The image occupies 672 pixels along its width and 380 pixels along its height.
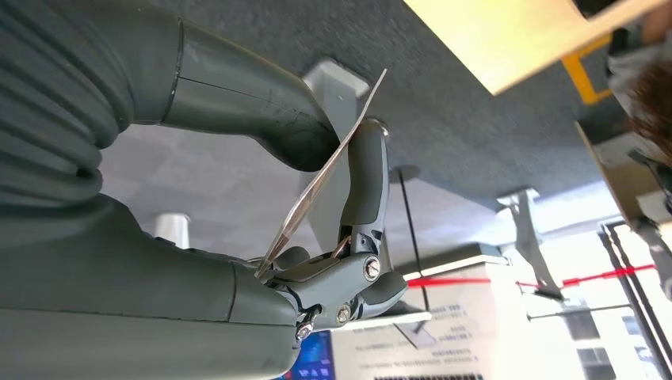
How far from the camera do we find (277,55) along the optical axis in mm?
1423

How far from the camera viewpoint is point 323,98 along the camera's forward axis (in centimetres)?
144.8

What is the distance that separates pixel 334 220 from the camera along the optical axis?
1.259m

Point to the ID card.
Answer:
(322, 178)
